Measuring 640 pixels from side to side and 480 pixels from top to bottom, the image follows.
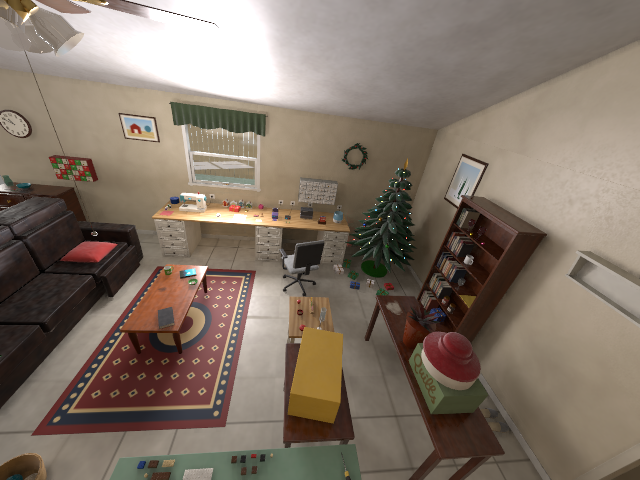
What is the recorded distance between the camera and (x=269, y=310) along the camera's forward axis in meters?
3.552

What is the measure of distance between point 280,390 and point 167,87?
415.5 cm

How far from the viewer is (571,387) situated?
2.118m

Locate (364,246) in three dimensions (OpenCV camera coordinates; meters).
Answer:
(0.725, 0.106, 4.074)

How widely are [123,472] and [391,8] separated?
11.178ft

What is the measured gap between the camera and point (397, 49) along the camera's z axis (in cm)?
219.7

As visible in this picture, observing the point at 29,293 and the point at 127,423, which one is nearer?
the point at 127,423

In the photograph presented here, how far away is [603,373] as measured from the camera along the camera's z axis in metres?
1.918

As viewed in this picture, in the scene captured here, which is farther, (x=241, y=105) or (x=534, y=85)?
(x=241, y=105)

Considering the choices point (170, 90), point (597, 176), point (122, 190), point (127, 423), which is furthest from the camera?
point (122, 190)

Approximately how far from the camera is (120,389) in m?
2.452

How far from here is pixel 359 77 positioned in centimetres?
273.6

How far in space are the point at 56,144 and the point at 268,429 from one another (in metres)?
5.039

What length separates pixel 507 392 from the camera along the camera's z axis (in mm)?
2692

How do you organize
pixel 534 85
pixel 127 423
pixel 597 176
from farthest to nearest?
pixel 534 85, pixel 127 423, pixel 597 176

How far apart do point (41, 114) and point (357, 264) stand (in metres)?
5.405

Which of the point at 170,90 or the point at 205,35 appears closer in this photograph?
the point at 205,35

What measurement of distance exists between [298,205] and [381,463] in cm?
376.8

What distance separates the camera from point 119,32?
2304 millimetres

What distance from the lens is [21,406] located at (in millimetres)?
2237

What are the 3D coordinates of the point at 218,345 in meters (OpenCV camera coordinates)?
(-1.212, 1.260, 2.987)

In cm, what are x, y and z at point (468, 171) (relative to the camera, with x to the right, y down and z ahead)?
(204.9, -94.5, 345.1)

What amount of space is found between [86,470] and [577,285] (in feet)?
13.934
